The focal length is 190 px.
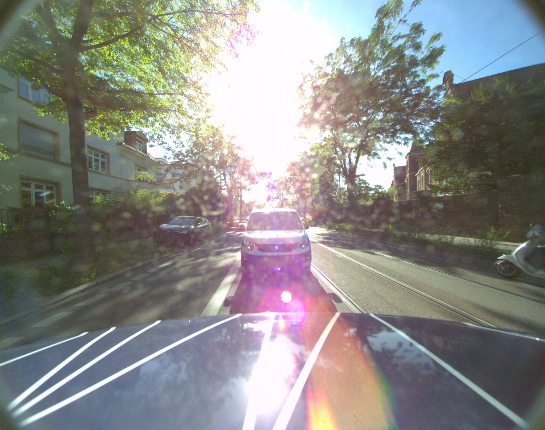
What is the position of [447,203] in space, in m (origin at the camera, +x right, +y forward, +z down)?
(9.89, 10.89, -0.78)

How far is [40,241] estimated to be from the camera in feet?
23.1

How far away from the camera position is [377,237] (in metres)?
11.7

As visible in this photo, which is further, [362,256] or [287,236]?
[362,256]

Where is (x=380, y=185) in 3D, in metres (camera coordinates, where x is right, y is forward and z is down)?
(41.88, 74.90, -12.48)

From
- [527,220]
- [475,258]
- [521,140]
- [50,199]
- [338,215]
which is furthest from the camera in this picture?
[338,215]

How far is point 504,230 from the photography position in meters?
8.24

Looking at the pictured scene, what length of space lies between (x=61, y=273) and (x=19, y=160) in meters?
11.4

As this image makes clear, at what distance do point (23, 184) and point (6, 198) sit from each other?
49.2 inches

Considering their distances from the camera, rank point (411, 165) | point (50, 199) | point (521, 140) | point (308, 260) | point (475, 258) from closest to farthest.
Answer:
point (308, 260) → point (475, 258) → point (521, 140) → point (50, 199) → point (411, 165)

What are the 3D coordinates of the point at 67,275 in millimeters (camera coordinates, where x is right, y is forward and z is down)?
(-5247, 4863, 1489)

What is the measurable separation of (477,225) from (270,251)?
11246 millimetres

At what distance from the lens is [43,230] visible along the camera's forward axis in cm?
716

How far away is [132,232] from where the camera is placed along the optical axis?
11873mm

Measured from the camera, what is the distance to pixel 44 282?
163 inches

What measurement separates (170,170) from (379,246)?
16836 mm

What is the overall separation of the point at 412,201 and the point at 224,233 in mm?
15824

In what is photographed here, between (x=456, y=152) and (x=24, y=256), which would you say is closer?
(x=24, y=256)

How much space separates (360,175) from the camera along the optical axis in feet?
143

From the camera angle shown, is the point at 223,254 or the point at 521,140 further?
the point at 521,140

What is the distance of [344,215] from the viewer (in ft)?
82.4

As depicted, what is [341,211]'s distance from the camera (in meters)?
25.6

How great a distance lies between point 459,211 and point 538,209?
2976mm
